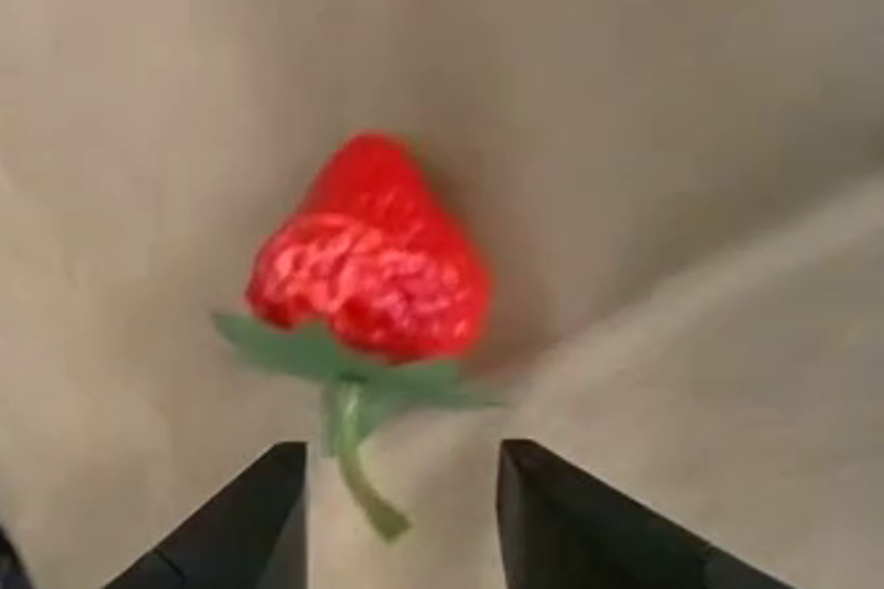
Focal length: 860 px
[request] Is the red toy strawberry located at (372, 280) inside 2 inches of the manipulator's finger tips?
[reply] yes
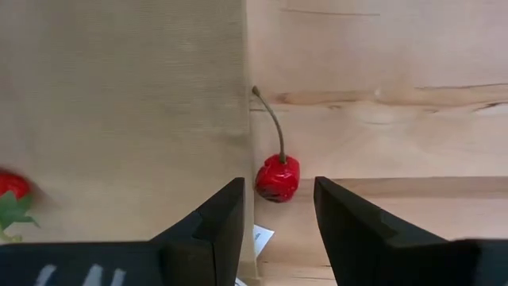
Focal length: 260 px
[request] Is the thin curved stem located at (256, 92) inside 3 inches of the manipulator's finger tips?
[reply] yes
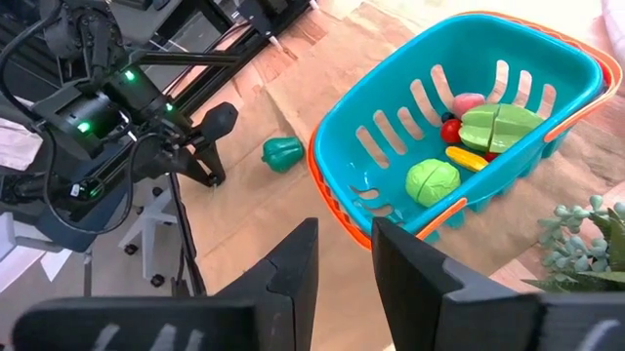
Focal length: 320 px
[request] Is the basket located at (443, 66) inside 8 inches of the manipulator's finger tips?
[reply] no
